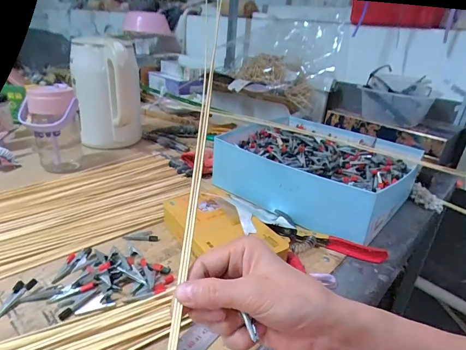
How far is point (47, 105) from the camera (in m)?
0.556
